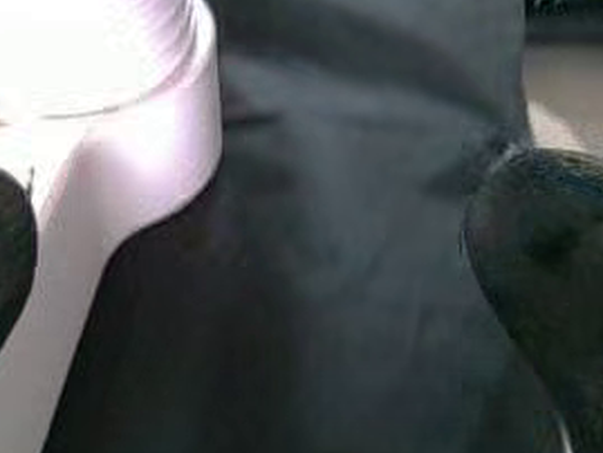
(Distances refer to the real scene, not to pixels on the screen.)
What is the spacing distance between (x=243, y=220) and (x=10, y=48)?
7.1cm

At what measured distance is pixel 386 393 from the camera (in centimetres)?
17.8

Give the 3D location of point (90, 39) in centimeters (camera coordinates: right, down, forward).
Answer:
(-4.0, -3.5, 16.7)

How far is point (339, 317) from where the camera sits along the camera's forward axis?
0.19 meters

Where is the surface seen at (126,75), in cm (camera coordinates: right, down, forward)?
(-3.5, -3.0, 17.8)

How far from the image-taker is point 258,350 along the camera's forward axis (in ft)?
0.62

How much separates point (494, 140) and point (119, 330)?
0.331 feet

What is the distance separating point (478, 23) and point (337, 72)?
44 mm

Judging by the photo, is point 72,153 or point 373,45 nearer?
point 72,153

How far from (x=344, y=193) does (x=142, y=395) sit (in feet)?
0.23

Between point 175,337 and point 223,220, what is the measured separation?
34mm

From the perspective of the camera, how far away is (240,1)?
0.916 ft

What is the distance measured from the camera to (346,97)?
24.3 cm

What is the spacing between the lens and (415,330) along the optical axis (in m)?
0.19

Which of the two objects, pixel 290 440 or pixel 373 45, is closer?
pixel 290 440

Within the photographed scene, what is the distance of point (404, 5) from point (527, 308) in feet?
0.62

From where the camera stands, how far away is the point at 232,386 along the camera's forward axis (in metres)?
0.18

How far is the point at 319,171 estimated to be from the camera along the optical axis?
0.22 meters

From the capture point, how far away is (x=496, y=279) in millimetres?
101

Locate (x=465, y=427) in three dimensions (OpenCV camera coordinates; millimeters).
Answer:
(29, 36, 172)

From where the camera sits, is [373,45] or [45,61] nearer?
[45,61]
